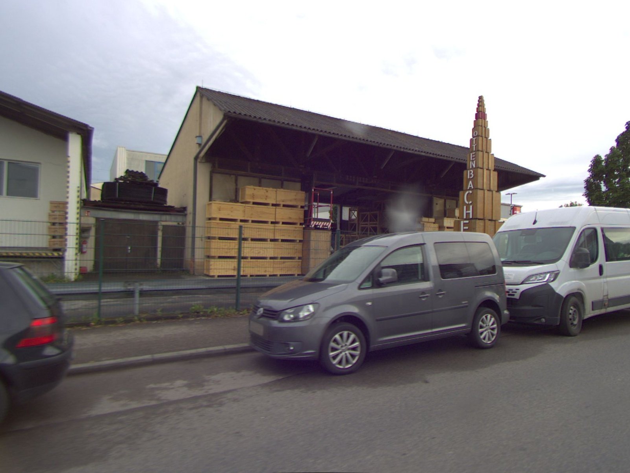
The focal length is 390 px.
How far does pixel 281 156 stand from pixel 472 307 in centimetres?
1341

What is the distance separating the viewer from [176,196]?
1879cm

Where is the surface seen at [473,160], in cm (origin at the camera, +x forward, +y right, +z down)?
(1325, 547, -253)

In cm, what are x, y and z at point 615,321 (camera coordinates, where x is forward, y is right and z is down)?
(801, 632, 172)

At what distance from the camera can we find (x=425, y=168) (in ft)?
74.0

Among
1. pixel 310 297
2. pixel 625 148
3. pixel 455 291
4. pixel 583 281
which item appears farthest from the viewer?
pixel 625 148

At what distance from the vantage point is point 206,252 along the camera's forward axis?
15856 mm

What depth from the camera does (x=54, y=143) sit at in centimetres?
1434

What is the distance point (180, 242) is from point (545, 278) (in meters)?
14.6

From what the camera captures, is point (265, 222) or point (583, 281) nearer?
point (583, 281)

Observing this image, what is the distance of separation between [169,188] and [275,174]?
22.5ft

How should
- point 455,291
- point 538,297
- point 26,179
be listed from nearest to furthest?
point 455,291 < point 538,297 < point 26,179

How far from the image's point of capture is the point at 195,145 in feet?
51.9

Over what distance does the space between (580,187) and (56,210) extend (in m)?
29.4

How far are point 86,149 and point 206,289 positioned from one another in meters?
11.4

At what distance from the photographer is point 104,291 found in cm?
717

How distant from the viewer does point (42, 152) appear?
46.6 feet

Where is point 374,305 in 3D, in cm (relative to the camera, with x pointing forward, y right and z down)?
(509, 78, 87)

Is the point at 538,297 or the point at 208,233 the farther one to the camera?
the point at 208,233

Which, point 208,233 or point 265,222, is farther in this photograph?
point 265,222

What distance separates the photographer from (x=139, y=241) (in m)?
16.6

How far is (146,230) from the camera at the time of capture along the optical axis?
55.0ft

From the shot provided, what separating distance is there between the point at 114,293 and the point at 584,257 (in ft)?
28.7
